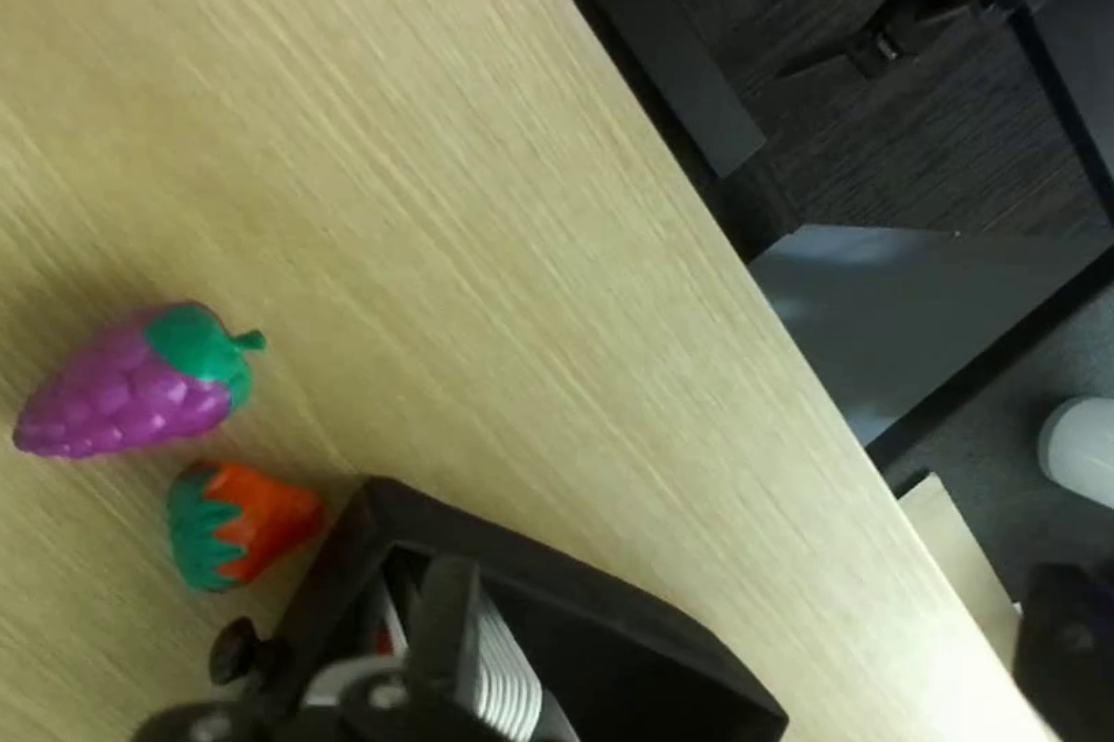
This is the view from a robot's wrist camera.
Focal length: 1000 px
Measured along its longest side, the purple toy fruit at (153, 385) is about 6.8 centimeters.
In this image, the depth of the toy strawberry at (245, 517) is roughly 31.8 centimeters.
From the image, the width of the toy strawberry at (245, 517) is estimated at 4.9 centimeters.
